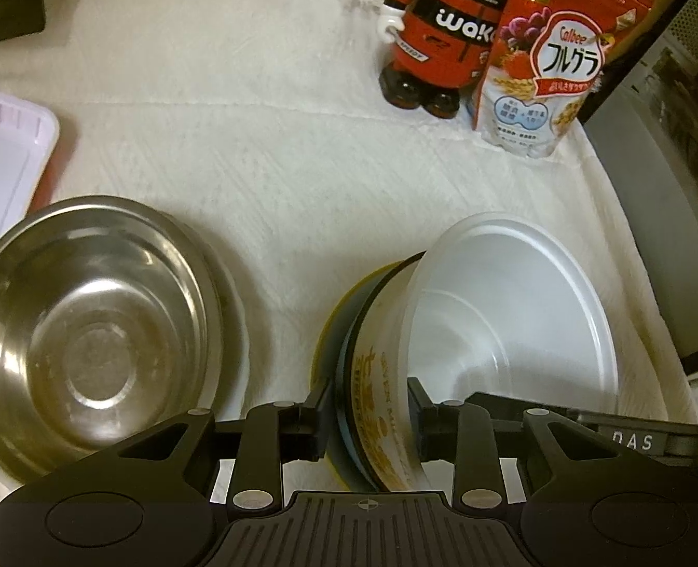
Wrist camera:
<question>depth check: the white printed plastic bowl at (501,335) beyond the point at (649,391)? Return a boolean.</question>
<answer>false</answer>
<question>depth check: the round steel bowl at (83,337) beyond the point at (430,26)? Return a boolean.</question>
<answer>false</answer>
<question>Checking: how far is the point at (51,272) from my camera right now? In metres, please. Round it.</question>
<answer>0.19 metres</answer>
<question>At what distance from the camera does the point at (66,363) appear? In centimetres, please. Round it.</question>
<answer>19 centimetres</answer>
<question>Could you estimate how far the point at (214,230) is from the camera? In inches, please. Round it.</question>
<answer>10 inches</answer>
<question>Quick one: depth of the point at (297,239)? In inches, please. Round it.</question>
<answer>11 inches</answer>
